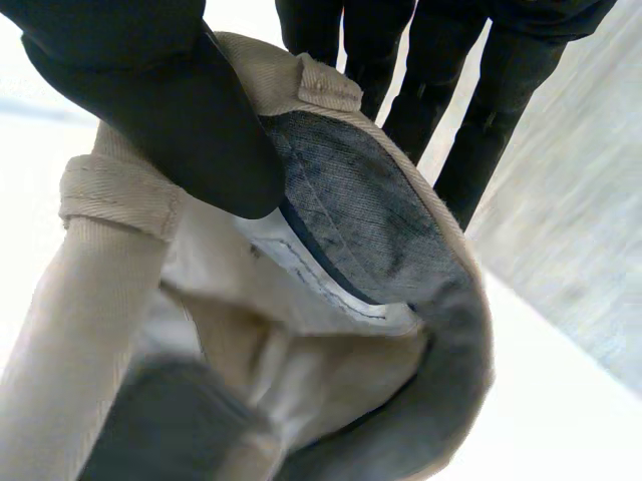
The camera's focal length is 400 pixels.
Which has the lower depth value, pixel [629, 155] or pixel [526, 196]? Answer in a sentence.
=> Pixel [629, 155] is nearer the lens.
Could you estimate how far pixel [543, 336] is from the camera, in millimetres? Tell me briefly.
=> Around 557 mm.
If I'm looking through this camera, how far away is pixel [586, 239], in millimetres? Answer in a sentence.
=> It's about 626 mm away.
pixel [489, 190] or pixel [600, 127] nearer to camera
Answer in a sentence.
=> That's pixel [600, 127].
